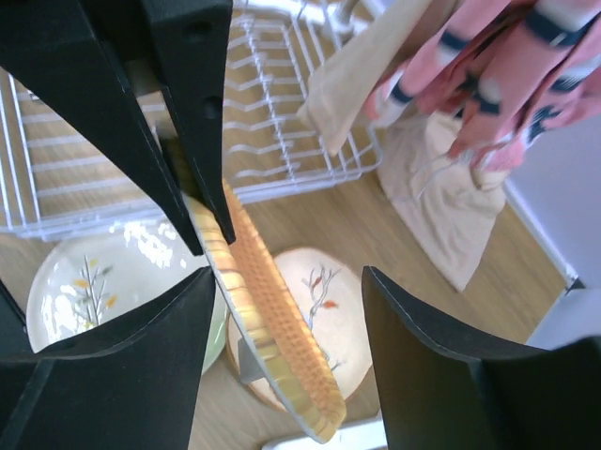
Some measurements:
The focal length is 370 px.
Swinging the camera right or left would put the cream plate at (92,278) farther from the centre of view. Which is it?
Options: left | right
right
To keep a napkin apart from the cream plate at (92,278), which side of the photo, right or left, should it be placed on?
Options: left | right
right
